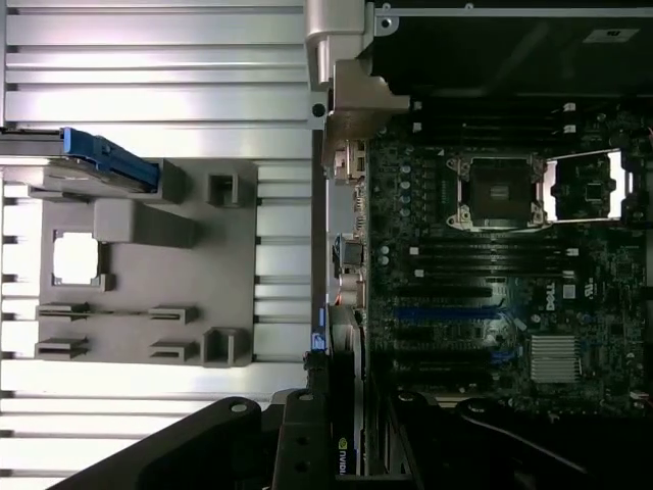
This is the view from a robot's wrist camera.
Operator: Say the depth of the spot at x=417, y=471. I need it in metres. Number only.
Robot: 0.076
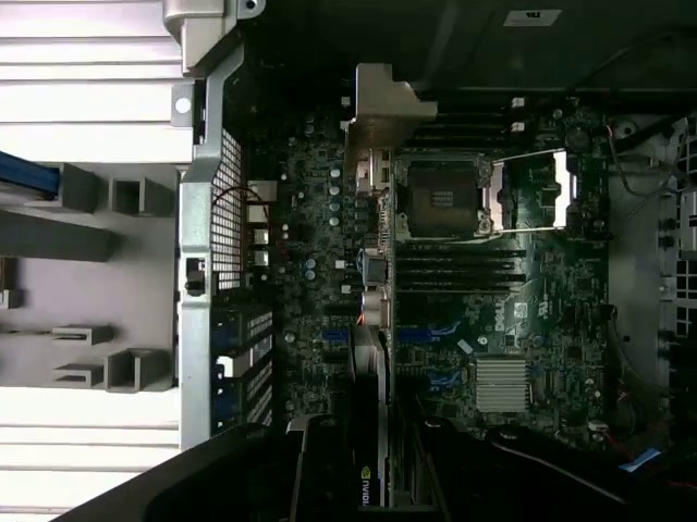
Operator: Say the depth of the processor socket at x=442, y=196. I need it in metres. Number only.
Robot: 0.365
